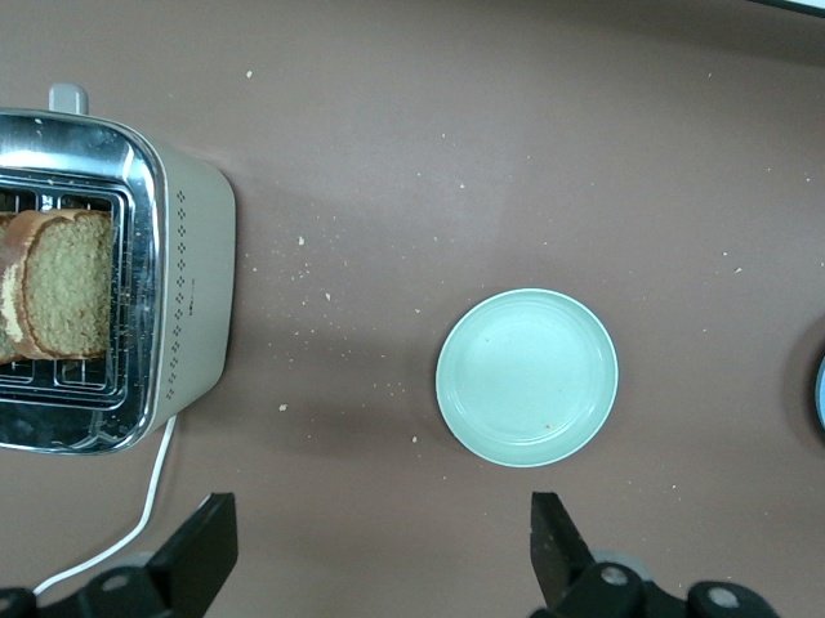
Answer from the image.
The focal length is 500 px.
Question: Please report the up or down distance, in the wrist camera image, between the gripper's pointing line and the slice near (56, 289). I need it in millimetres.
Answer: up 64 mm

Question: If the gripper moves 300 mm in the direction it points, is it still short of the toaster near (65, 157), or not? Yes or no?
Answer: no

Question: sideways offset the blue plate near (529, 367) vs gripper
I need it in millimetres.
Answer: right 134 mm

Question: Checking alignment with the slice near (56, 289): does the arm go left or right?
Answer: left

